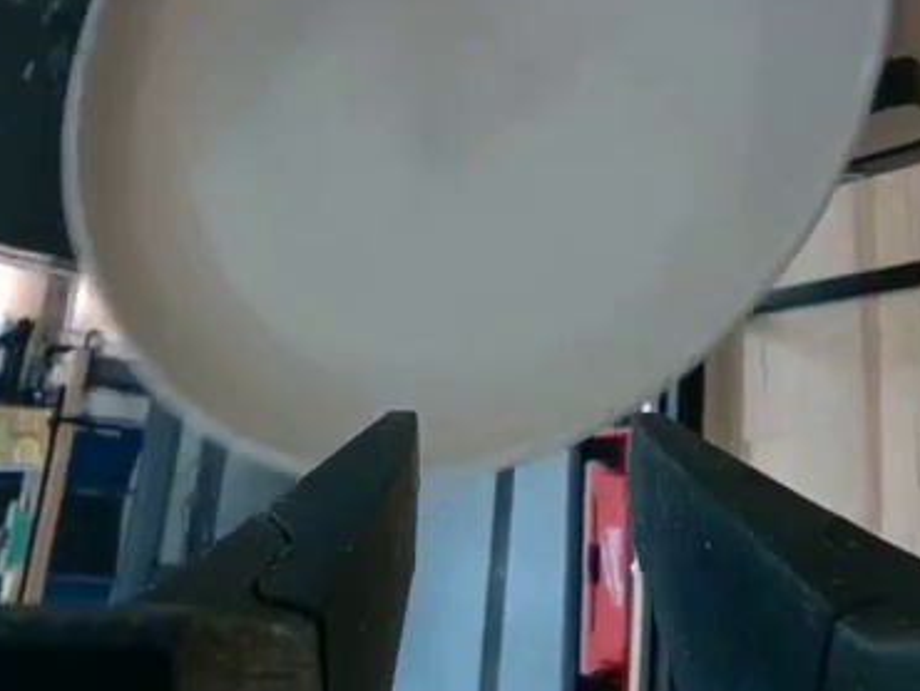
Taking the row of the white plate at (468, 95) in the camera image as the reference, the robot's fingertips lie below it.
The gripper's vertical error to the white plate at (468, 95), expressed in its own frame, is 0.038 metres up.
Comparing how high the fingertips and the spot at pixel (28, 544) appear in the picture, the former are higher.
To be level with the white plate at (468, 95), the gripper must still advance 0.101 metres.
